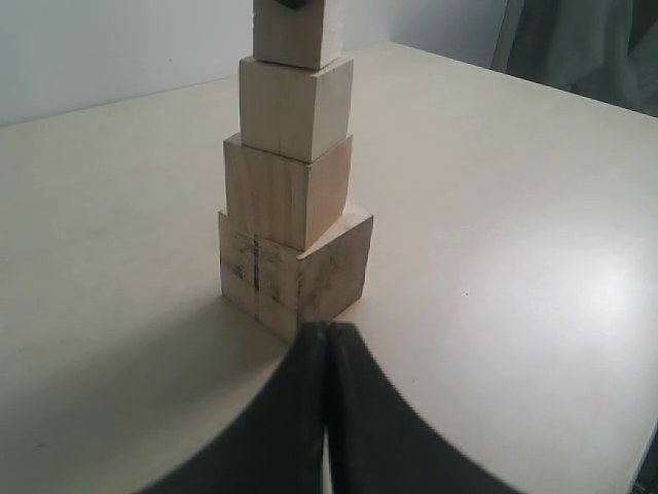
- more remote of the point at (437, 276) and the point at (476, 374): The point at (437, 276).
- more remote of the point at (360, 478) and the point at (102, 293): The point at (102, 293).
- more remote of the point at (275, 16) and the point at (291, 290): The point at (291, 290).
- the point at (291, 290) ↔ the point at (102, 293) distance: 16.1 cm.
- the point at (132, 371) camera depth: 33.6 cm.
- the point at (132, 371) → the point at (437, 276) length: 25.2 cm.
